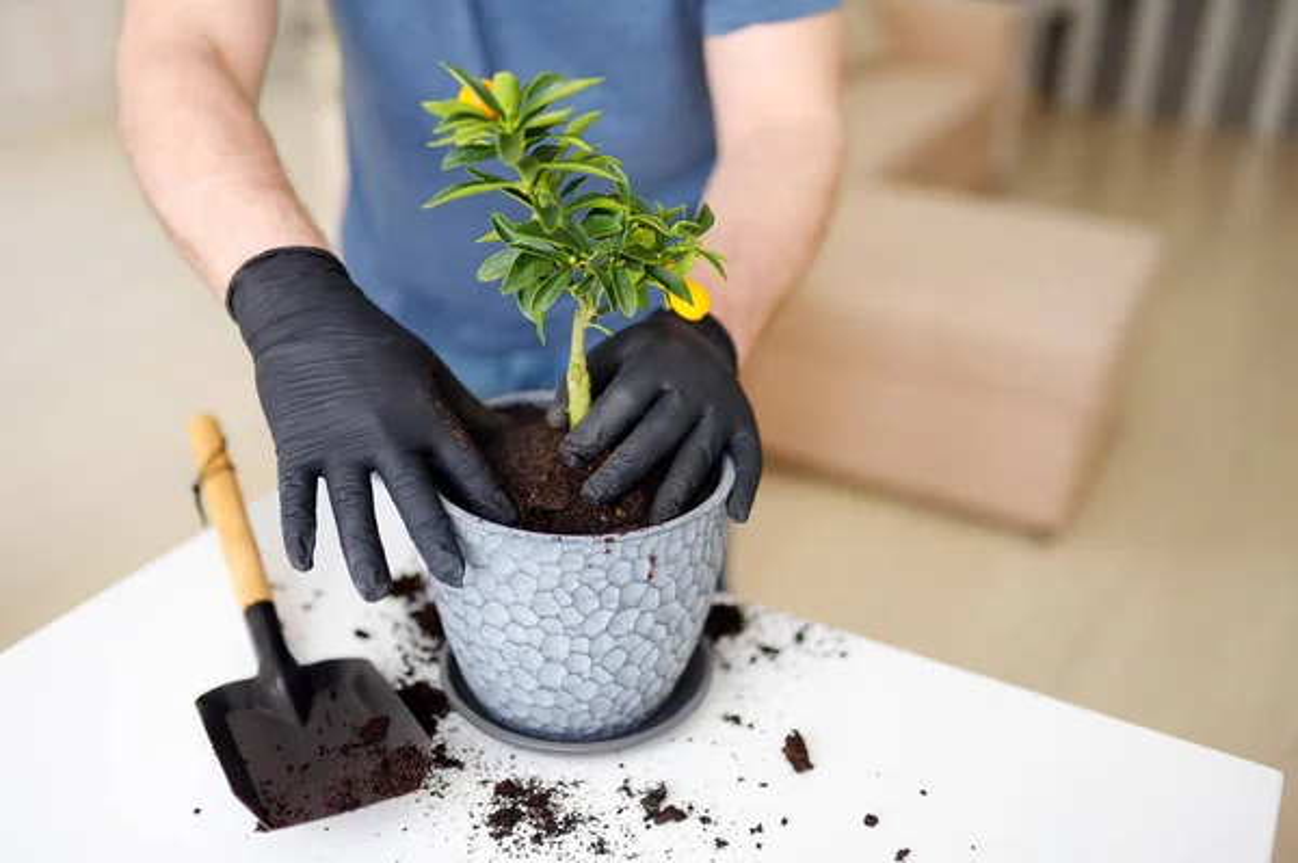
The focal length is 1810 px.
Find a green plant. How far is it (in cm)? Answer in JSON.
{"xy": [567, 215], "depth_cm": 90.2}
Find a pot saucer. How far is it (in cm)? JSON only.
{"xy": [574, 747], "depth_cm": 101.6}
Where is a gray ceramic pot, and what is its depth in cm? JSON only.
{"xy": [580, 617], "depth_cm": 95.1}
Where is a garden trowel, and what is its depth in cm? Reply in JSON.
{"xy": [288, 701], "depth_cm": 104.3}
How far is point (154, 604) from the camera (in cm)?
114.2
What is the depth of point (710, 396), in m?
1.026
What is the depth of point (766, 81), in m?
1.260
